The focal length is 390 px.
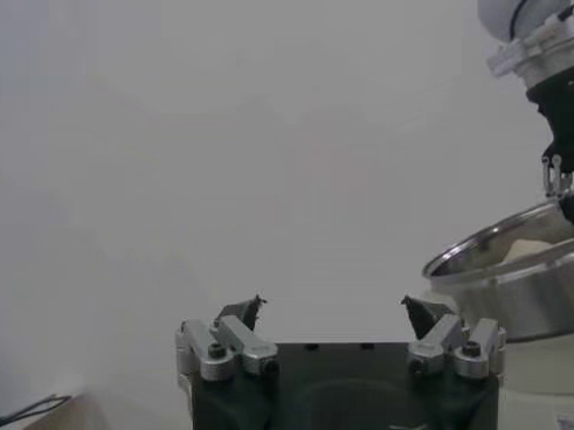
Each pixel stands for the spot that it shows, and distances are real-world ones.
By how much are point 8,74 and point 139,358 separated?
0.59m

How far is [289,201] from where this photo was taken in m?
0.75

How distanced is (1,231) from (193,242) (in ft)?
1.18

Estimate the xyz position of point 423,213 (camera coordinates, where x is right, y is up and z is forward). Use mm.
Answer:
(271, 3, 745)

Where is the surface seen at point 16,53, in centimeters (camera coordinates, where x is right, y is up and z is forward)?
(-51.3, 30.8, 76.5)

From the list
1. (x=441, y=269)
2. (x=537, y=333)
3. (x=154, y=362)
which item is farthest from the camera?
(x=154, y=362)

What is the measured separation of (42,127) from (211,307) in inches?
18.55

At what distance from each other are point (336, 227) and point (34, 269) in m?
0.58

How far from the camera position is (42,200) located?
0.76 metres

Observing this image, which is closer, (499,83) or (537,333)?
(537,333)

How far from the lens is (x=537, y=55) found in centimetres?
39.1

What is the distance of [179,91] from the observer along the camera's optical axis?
764 mm

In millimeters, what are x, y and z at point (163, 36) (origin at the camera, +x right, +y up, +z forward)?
(-241, 348, 766)

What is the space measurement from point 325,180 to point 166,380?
484mm

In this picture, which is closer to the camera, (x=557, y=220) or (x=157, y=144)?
(x=557, y=220)

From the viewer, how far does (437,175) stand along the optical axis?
751 millimetres

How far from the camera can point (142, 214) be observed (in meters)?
0.75

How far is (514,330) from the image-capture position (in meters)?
0.33

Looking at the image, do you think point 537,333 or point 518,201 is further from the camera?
point 518,201

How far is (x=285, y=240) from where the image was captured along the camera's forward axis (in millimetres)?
745

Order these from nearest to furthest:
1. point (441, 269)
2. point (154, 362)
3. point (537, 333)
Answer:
point (537, 333), point (441, 269), point (154, 362)

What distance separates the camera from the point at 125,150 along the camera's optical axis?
2.492ft

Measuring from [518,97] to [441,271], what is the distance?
51.1 centimetres
